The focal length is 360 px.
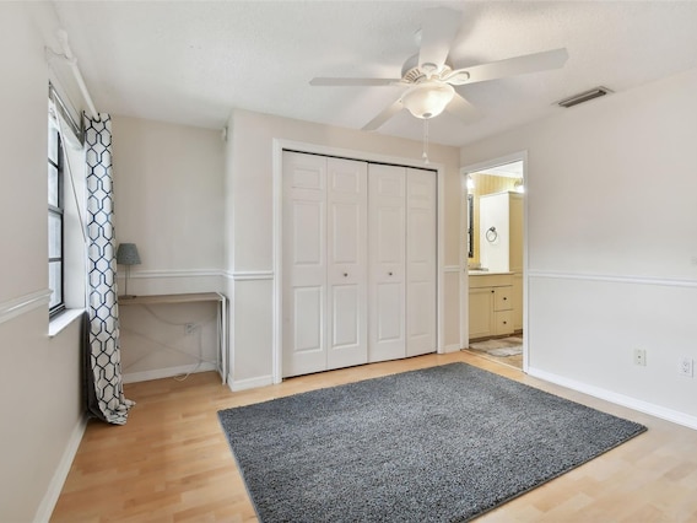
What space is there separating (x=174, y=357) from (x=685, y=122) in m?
4.38

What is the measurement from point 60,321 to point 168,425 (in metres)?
0.95

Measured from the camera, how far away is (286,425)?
93.2 inches

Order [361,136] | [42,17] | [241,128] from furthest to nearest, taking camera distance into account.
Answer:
[361,136] → [241,128] → [42,17]

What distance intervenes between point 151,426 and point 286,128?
2.55 meters

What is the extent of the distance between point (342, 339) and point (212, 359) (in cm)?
130

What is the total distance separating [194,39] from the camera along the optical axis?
1.99 m

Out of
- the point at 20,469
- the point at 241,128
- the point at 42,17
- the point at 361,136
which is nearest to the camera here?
the point at 20,469

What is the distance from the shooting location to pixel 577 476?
1.86 m

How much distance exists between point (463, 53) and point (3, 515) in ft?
9.52

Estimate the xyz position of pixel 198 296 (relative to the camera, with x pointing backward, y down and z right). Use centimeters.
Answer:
(-312, 31, -132)

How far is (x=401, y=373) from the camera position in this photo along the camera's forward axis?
11.1 ft

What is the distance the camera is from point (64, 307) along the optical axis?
2.41 meters

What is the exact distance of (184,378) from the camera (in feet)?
10.7

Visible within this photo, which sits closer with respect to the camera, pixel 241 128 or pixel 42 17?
pixel 42 17

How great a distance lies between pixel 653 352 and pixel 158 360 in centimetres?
400

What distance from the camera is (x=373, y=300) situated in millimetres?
3695

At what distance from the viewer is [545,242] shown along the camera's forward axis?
3259 millimetres

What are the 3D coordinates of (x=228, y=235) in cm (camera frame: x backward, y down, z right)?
(-320, -24, -108)

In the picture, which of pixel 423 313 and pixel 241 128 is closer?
pixel 241 128

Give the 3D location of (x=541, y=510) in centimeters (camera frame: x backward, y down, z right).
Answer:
(-162, 111, 86)

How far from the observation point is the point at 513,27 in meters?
1.89
